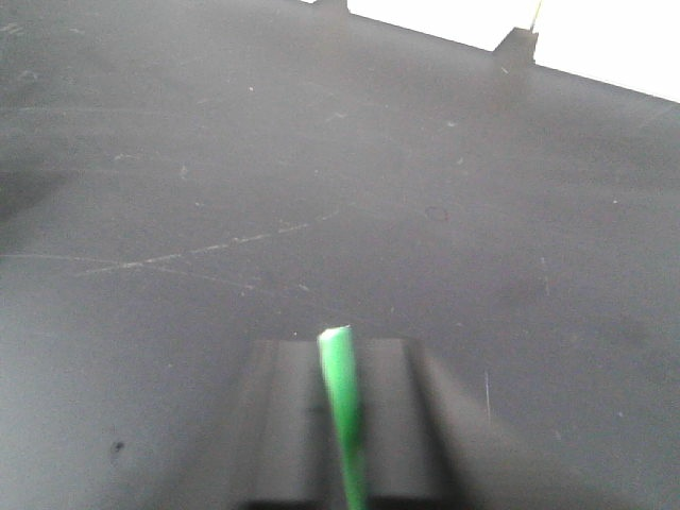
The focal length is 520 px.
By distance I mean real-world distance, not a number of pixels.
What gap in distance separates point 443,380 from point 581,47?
32.3cm

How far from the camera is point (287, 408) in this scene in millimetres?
84

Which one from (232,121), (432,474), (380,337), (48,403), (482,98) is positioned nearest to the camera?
(432,474)

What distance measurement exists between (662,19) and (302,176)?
229mm

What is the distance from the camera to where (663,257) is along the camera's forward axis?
0.260 m

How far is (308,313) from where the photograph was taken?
234mm

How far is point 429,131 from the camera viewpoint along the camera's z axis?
0.331m

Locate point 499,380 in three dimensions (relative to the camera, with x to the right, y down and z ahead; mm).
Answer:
(65, 57, 213)

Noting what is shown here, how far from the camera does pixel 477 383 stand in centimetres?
21.3

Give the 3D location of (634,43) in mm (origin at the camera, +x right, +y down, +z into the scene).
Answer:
(180, -119, 322)

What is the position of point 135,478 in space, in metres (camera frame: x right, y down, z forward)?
(-0.070, 0.084, 0.185)

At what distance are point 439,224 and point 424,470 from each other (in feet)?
0.681

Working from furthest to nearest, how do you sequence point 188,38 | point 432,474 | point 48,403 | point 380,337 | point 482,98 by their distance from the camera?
point 188,38
point 482,98
point 380,337
point 48,403
point 432,474

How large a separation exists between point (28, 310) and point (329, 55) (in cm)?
26.8

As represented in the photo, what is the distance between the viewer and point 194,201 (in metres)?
0.283

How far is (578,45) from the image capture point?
34.3 cm

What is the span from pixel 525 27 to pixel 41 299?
1.171 ft

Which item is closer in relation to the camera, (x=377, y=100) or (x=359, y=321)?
(x=359, y=321)

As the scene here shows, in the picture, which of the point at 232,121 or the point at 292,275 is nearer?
the point at 292,275

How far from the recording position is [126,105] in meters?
0.344

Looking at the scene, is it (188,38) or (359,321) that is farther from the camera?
(188,38)

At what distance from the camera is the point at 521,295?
0.796 feet

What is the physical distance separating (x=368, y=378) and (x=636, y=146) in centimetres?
30.0
